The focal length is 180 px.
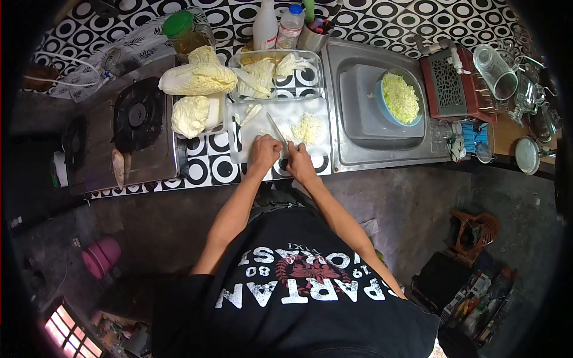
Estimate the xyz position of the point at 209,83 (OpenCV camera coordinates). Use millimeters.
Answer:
(-185, -228, 364)

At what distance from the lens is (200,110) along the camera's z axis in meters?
0.400

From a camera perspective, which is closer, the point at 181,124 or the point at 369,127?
the point at 181,124

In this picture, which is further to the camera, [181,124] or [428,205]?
[428,205]

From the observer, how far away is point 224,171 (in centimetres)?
57.4

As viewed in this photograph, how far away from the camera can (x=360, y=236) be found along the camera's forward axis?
0.382m

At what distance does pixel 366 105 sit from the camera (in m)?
0.558

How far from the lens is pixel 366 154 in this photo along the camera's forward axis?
621 millimetres

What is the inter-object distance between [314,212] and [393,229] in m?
1.582

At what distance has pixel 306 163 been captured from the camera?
500 millimetres

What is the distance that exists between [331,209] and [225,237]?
0.253 m

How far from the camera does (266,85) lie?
0.519 meters

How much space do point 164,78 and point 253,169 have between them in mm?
353

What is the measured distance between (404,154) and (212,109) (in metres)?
0.719

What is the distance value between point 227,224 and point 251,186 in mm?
122

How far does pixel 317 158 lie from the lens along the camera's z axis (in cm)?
60.6

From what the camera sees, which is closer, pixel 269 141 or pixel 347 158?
pixel 269 141

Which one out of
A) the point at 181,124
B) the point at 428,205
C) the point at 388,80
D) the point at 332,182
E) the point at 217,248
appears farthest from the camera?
the point at 428,205

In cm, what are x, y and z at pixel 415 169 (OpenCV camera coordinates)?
(133.7, -10.6, 158.2)

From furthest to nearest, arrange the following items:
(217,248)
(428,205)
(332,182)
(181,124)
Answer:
1. (428,205)
2. (332,182)
3. (181,124)
4. (217,248)

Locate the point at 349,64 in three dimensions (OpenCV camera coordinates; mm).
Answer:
(247, -461, 596)

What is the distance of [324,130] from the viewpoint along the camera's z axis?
1.927 feet

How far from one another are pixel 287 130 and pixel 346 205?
44.91 inches
